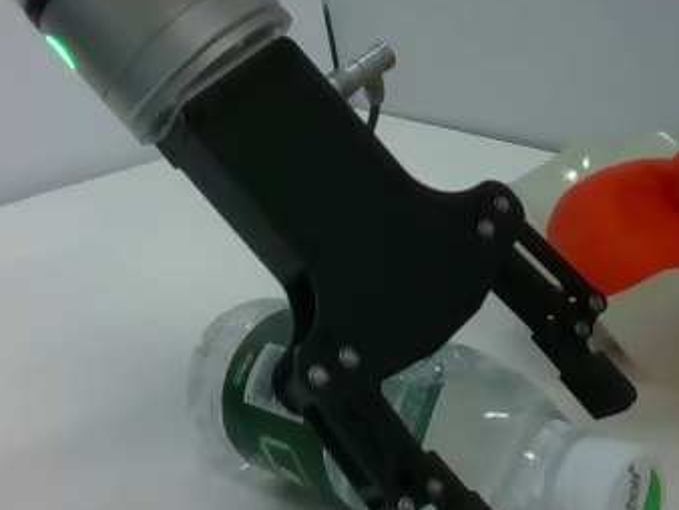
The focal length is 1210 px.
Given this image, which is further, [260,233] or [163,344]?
[163,344]

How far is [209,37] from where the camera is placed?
0.296m

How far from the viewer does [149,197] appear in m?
0.822

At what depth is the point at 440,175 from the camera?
757mm

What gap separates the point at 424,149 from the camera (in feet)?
2.686

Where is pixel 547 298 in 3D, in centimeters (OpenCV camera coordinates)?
(6.1, 1.3, 35.2)

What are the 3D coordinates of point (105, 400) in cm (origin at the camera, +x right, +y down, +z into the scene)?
(-9.9, 6.2, 53.1)

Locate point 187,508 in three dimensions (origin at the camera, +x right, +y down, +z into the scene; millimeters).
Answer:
(-52, 88, 433)

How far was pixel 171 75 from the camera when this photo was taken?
296 mm

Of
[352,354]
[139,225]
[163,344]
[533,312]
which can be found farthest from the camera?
[139,225]

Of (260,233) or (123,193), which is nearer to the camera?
(260,233)

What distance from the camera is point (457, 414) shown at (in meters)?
0.348

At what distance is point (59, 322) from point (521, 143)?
0.325m

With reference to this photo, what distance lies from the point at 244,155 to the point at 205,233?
0.436 metres

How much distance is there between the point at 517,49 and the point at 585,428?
15.09 inches

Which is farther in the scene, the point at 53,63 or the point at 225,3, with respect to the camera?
the point at 53,63

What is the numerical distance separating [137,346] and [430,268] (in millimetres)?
304

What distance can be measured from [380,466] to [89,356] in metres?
0.308

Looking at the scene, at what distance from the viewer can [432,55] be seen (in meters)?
0.852

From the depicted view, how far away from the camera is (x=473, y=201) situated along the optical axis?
311 millimetres

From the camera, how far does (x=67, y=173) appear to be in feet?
2.953

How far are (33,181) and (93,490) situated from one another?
0.472m

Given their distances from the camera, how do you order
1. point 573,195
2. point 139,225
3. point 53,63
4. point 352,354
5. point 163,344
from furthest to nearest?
point 53,63 > point 139,225 > point 163,344 > point 573,195 > point 352,354
